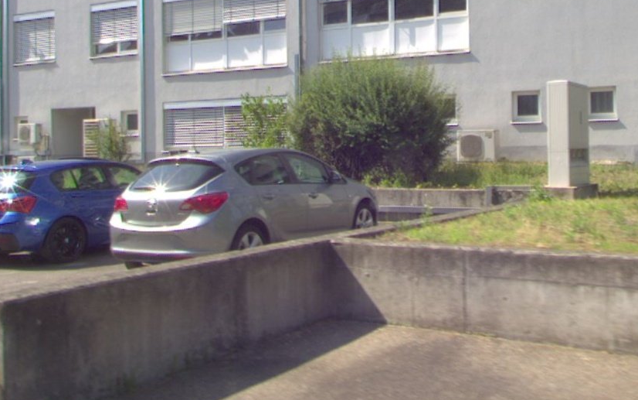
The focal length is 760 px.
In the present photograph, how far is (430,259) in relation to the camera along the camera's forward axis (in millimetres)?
6034

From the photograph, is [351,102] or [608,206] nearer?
[608,206]

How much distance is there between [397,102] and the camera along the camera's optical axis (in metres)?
14.0

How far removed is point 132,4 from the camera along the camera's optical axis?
75.6 ft

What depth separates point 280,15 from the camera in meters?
20.6

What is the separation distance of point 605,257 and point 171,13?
19176 mm

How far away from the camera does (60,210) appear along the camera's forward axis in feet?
35.4

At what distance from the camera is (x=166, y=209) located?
849 centimetres

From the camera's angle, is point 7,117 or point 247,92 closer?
point 247,92

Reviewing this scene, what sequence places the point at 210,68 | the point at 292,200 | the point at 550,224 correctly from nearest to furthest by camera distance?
the point at 550,224, the point at 292,200, the point at 210,68

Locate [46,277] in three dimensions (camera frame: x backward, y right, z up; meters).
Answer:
(-9.50, -3.30, -0.89)

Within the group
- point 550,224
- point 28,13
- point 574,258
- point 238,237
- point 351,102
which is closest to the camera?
point 574,258

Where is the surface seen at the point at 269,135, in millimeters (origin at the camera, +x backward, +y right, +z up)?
(-18383, -1172, 1525)

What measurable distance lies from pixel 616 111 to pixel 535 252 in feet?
40.7

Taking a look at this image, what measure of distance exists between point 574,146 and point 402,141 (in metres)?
3.70

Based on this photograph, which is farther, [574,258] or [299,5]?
[299,5]

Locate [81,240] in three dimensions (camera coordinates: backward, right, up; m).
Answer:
(-10.94, -3.34, -0.52)

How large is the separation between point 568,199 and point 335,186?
3482 mm

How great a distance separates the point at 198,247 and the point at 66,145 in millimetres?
18637

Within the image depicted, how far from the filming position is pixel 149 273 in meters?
9.47

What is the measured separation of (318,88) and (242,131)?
275 inches

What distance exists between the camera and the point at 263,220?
8.94 metres

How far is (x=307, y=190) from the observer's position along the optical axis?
31.8 ft
